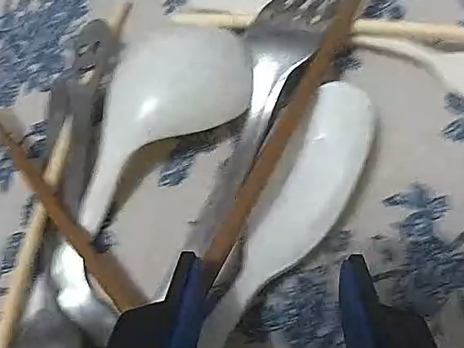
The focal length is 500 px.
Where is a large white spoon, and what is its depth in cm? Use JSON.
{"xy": [299, 209], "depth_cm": 14.8}
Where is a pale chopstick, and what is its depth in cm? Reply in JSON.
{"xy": [385, 29], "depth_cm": 17.6}
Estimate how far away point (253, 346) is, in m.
0.134
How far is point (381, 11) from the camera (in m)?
0.192
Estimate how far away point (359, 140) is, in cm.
15.6
